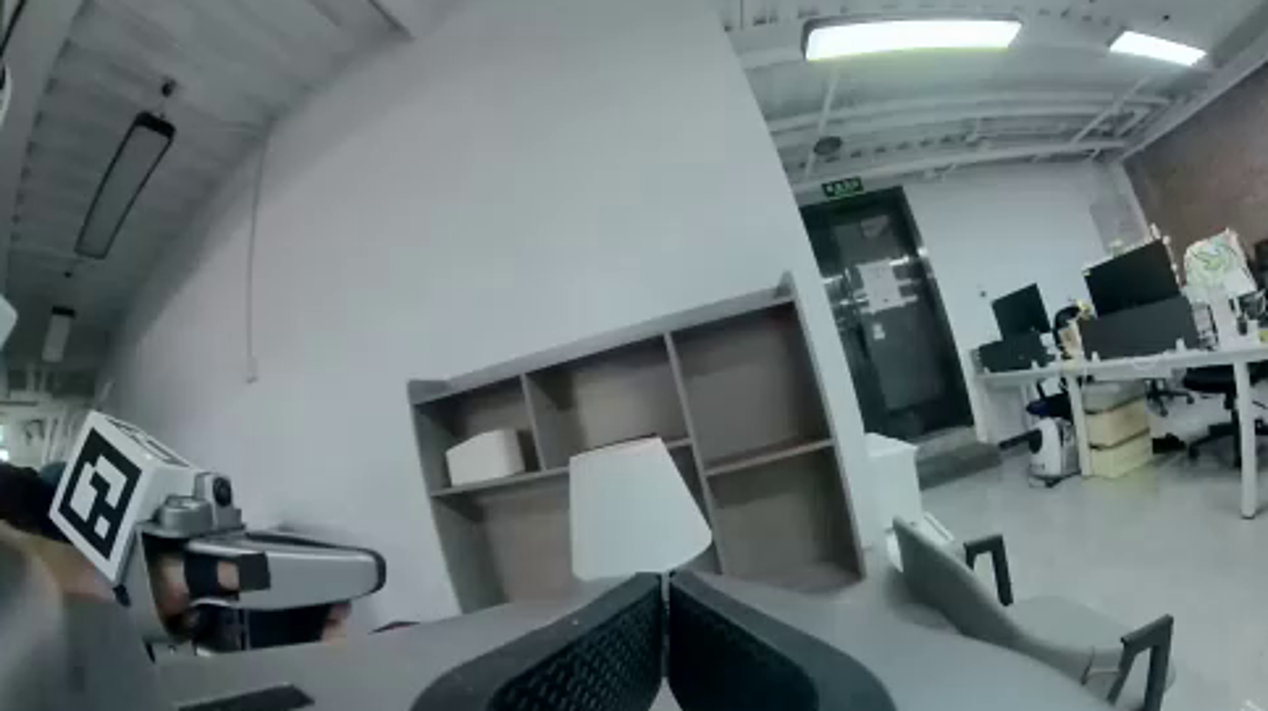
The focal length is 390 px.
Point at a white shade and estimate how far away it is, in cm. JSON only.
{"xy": [639, 520], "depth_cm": 52.0}
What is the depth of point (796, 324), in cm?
74.8
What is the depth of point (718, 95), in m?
0.92
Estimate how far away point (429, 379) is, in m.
0.97
